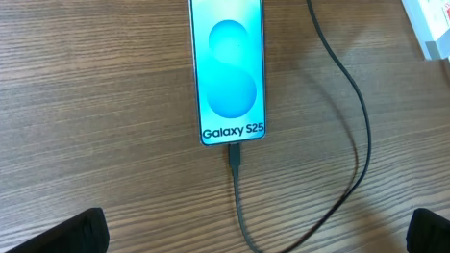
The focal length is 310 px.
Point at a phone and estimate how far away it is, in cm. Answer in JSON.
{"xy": [225, 12], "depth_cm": 29.3}
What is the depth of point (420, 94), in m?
0.420
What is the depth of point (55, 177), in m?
0.269
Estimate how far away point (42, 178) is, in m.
0.265
